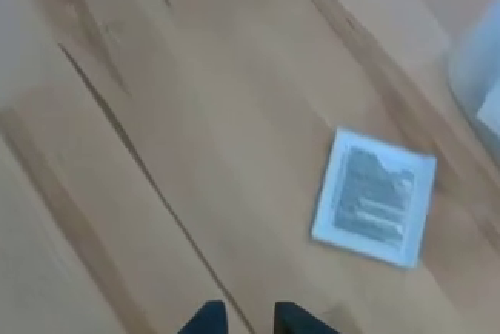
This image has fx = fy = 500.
For the square packet located at x=374, y=197, the width is 5.2 centimeters.
